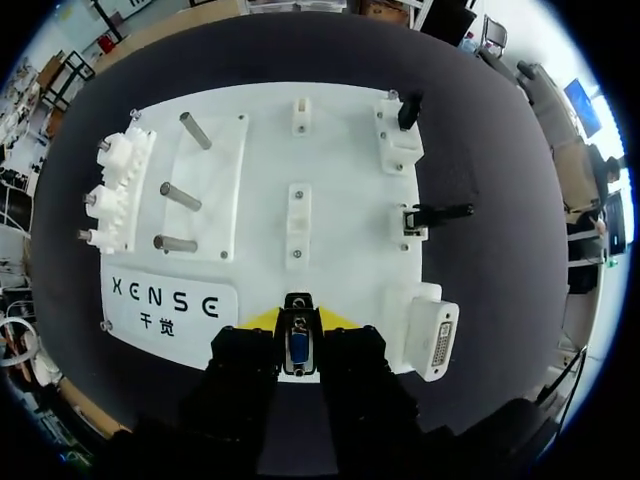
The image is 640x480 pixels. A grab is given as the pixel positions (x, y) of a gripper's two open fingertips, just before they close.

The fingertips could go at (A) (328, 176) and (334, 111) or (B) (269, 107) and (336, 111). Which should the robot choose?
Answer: B

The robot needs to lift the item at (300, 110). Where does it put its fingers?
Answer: [[281, 114], [325, 118]]

